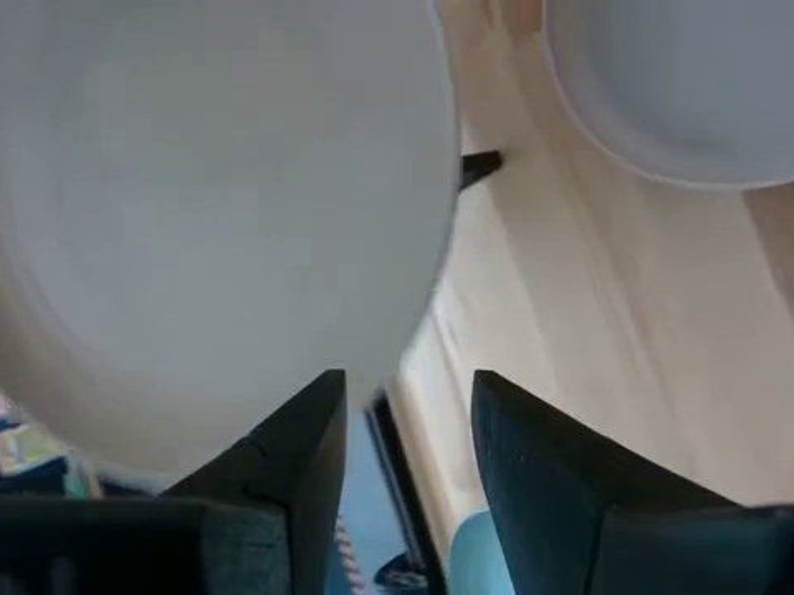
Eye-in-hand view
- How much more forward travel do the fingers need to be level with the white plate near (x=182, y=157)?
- 102 mm
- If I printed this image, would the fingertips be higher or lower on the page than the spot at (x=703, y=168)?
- lower
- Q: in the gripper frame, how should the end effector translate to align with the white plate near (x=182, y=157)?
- 77 mm left / 38 mm up
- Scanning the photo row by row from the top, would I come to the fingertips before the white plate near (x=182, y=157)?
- no
